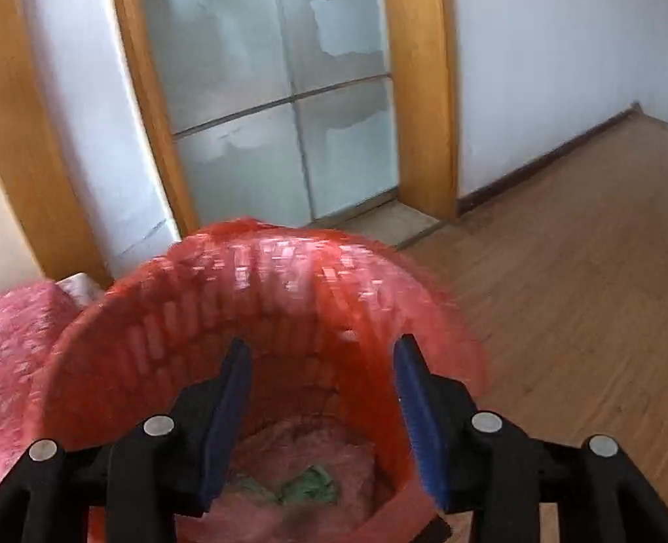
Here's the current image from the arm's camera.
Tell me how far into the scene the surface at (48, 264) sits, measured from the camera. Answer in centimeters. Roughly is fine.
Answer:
79 centimeters
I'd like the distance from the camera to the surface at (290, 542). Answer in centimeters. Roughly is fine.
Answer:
31 centimeters
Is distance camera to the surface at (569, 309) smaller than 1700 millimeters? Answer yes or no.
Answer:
yes
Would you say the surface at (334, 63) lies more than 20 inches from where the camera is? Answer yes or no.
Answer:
yes
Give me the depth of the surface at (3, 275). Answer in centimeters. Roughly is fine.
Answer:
74 centimeters
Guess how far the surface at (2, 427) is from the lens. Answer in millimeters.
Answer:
195 millimeters
